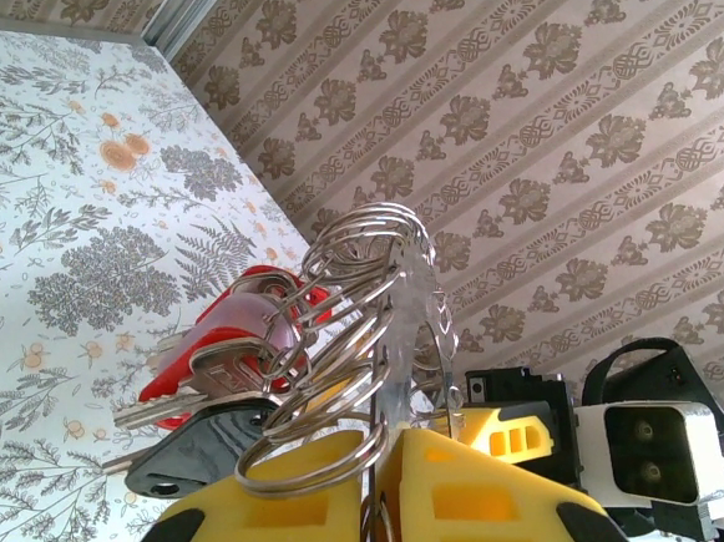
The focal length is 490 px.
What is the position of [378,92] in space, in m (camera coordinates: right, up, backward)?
(0.024, 0.257, -0.700)

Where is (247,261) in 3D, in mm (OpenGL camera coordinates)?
(-148, 13, -629)

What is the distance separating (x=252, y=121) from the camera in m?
0.784

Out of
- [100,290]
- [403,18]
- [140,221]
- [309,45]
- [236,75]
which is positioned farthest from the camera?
[236,75]

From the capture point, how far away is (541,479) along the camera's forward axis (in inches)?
2.73

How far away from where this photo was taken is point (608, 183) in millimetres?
639

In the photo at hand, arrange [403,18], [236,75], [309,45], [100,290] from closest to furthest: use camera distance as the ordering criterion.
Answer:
[100,290]
[403,18]
[309,45]
[236,75]

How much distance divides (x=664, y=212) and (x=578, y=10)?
0.917 feet

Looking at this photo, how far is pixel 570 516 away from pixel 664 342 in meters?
0.306

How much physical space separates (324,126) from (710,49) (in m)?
0.503

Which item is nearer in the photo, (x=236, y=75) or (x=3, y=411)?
(x=3, y=411)

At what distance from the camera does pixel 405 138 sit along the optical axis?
70.9 cm

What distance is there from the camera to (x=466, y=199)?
708 mm

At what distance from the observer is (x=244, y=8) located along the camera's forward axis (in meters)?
0.726

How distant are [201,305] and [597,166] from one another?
529 mm

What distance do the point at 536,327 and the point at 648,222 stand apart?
21.5cm

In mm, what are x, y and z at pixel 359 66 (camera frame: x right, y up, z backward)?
(-3, 294, -697)

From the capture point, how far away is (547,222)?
2.234ft

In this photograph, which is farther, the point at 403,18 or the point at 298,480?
the point at 403,18

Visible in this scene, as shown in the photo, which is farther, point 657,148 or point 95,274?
point 657,148

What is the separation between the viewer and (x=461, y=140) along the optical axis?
2.243 feet

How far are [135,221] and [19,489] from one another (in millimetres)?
283

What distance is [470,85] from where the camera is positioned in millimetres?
656
